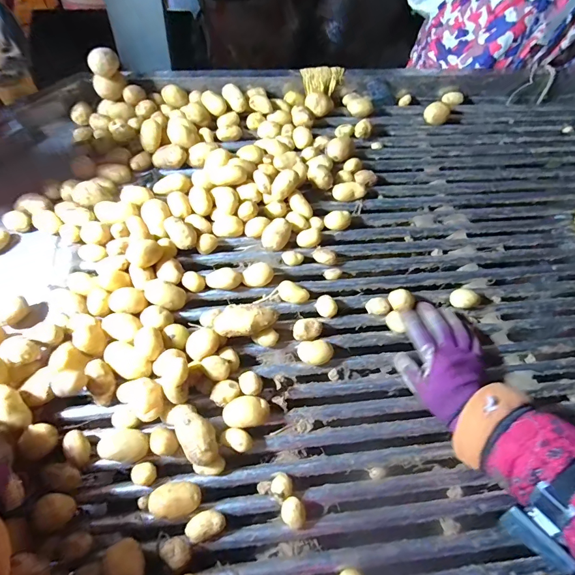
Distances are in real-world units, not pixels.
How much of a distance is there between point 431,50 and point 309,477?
89.8 centimetres

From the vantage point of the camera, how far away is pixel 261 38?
1.302 m

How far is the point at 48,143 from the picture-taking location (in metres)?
0.685

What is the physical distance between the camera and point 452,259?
0.616 m

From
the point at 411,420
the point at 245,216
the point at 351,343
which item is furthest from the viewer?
the point at 245,216

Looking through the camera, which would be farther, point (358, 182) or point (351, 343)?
point (358, 182)

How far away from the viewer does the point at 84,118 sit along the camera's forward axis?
678 mm

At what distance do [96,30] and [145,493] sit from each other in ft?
3.464

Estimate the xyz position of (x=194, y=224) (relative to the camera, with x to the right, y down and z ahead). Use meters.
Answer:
(-0.144, -0.097, 0.583)

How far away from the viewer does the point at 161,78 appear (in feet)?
2.340

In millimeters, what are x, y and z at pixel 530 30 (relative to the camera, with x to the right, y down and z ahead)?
(473, -499, 732)

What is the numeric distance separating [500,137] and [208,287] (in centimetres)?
66.3

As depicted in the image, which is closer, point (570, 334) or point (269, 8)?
point (570, 334)

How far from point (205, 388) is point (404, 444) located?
0.859ft

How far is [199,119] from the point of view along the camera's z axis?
683 mm

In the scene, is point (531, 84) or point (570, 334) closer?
point (570, 334)

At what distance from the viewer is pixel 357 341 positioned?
1.760ft

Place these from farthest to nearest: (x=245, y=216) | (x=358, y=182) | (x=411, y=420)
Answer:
(x=358, y=182)
(x=245, y=216)
(x=411, y=420)

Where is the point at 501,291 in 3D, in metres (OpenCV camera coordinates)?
(0.334, 0.007, 0.590)

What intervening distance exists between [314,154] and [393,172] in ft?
0.501

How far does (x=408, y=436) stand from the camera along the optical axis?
47.5cm

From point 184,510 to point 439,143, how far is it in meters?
0.749

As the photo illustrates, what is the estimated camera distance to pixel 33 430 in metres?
0.422
